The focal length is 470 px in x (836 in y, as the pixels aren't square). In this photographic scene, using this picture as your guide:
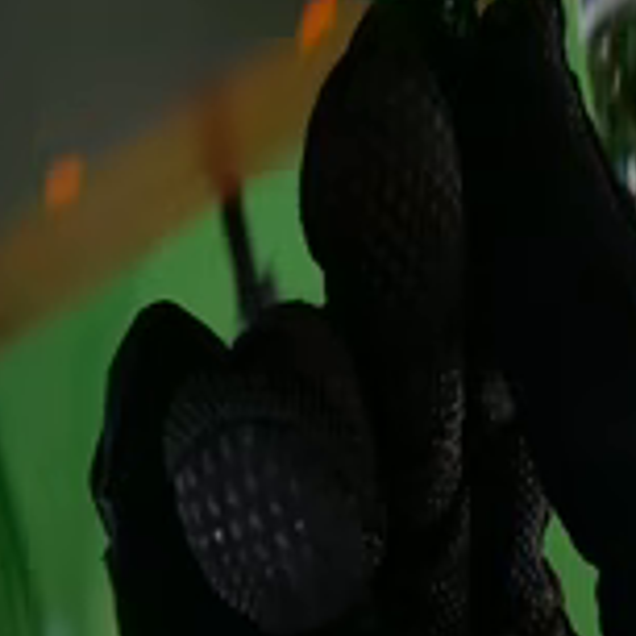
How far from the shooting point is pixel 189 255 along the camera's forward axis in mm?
1277

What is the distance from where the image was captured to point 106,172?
29.3 centimetres

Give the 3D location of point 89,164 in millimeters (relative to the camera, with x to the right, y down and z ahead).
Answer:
(-126, -48, 278)

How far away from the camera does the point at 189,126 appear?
299 millimetres

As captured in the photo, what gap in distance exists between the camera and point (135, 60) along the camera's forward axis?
0.772 feet

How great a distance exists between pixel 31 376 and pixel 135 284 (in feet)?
0.94

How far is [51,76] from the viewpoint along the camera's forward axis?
0.22 metres

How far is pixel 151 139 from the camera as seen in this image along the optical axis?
28.9cm

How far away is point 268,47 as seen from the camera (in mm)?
276

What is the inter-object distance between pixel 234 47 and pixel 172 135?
58 millimetres

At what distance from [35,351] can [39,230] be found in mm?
1115

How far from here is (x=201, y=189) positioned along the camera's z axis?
376 mm

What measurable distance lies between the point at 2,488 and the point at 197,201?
1145 millimetres

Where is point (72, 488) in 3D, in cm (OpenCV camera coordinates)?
(-62.6, 24.8, 125.7)

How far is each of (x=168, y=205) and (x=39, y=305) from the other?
111 mm

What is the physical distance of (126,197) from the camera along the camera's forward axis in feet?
1.08

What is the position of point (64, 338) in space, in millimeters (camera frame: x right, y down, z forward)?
(-650, 33, 1278)

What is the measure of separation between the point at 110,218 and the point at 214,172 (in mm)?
73
